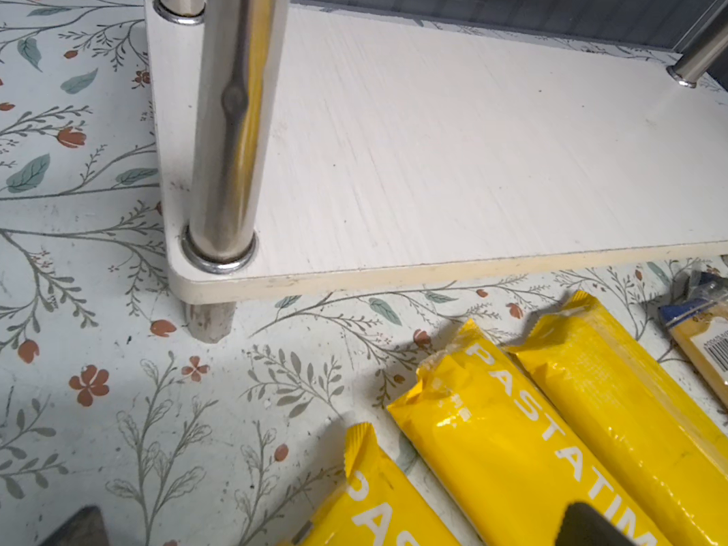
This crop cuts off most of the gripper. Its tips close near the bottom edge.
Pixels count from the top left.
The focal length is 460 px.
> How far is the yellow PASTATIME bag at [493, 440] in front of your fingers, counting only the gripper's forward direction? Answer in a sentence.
Along the gripper's pointing direction, the yellow PASTATIME bag at [493, 440] lies ahead of the fingertips by 0.096 metres.
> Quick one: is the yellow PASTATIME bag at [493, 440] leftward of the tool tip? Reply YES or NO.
NO
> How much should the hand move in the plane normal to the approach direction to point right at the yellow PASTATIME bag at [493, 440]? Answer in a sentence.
To line the gripper up with the yellow PASTATIME bag at [493, 440] in its own frame, it should move 0.077 metres right and 0.075 metres down.
